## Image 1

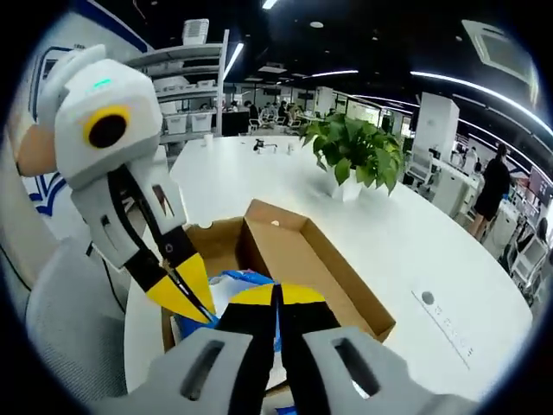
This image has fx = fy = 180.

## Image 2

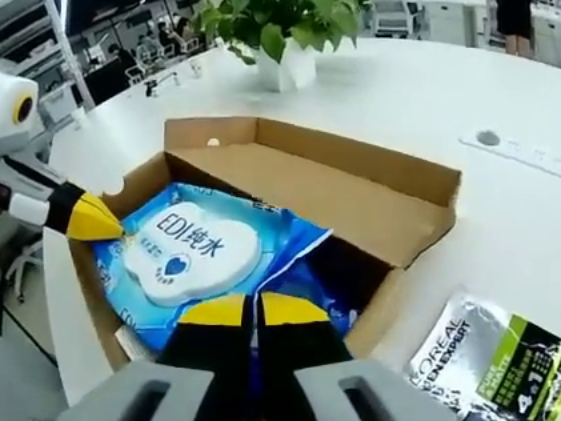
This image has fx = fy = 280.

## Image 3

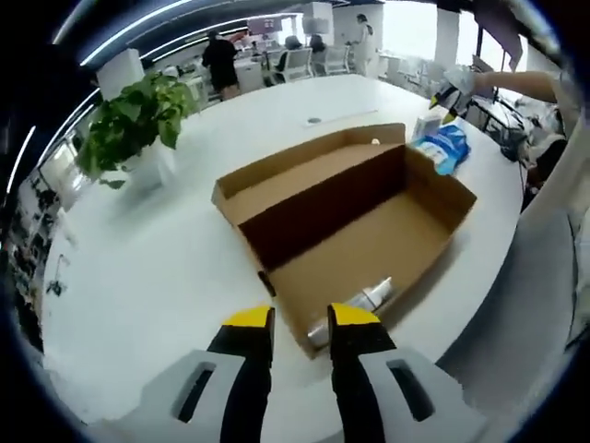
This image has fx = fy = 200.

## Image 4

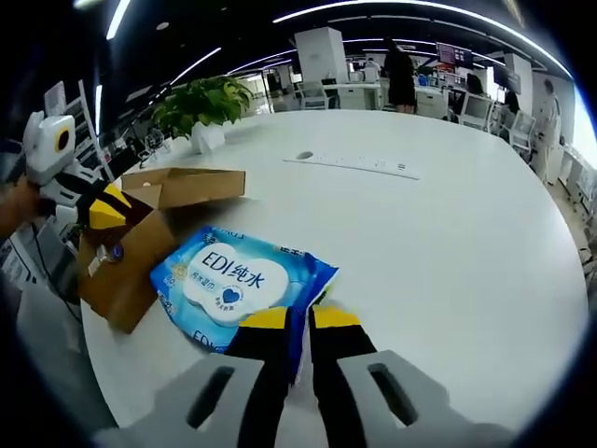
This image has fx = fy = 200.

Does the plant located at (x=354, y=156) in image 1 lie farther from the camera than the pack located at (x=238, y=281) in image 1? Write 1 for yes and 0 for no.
1
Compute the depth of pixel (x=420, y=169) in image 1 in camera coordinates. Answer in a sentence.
Pixel (x=420, y=169) in image 1 is at a depth of 91.3 inches.
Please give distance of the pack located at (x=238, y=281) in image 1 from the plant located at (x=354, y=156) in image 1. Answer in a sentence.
The straight-line distance between the pack located at (x=238, y=281) in image 1 and the plant located at (x=354, y=156) in image 1 is 18.9 inches.
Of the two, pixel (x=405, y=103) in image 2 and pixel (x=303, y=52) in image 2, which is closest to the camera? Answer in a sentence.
Measured from the camera, the closer of pixel (x=405, y=103) in image 2 and pixel (x=303, y=52) in image 2 is pixel (x=405, y=103) in image 2.
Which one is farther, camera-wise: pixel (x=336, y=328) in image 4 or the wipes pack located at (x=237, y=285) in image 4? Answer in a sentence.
From the camera's viewpoint, the farther of pixel (x=336, y=328) in image 4 and the wipes pack located at (x=237, y=285) in image 4 is the wipes pack located at (x=237, y=285) in image 4.
